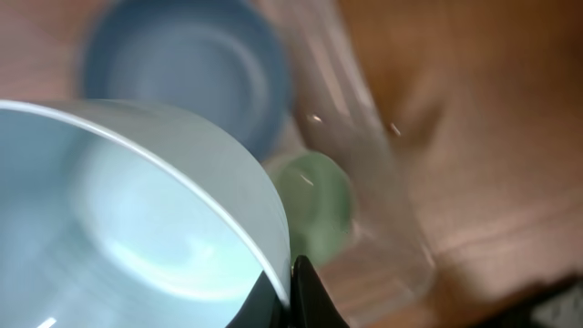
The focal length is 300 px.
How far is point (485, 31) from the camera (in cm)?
42.1
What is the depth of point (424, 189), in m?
0.40
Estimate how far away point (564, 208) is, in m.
0.43
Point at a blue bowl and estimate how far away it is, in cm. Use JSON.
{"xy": [187, 54], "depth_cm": 33.0}
